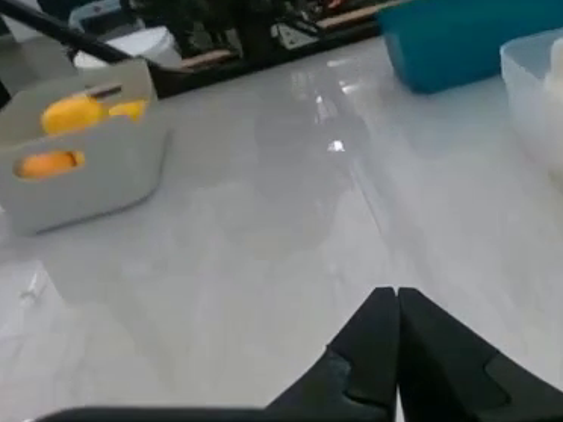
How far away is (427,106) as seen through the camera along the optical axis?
0.47 metres

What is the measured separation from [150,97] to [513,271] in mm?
420

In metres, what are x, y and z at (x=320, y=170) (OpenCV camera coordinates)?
(0.035, -0.035, 0.429)

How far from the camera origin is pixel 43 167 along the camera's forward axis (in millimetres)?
445

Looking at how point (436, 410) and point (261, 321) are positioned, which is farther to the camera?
point (261, 321)

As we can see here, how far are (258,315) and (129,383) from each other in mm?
81

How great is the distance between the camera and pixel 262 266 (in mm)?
342

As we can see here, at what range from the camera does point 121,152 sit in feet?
1.45

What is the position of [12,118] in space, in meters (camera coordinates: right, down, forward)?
(-0.266, -0.092, 0.535)

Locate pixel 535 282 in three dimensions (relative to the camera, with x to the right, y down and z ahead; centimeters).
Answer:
(14.1, 4.0, 25.5)

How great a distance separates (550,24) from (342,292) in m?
0.36

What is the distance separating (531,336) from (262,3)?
431 mm

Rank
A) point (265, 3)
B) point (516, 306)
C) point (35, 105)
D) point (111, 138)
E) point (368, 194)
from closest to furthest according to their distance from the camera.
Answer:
point (516, 306) < point (368, 194) < point (111, 138) < point (265, 3) < point (35, 105)

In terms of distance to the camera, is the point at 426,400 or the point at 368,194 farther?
the point at 368,194

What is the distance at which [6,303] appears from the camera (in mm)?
400

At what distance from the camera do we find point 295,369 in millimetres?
260

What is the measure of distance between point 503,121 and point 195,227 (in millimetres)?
276

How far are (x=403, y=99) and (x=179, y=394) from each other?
365 mm

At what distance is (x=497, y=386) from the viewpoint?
5.9cm

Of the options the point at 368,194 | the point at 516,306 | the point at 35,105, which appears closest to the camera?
the point at 516,306

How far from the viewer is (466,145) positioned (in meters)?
0.39

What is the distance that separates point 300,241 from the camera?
1.161ft

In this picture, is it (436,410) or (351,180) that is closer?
(436,410)
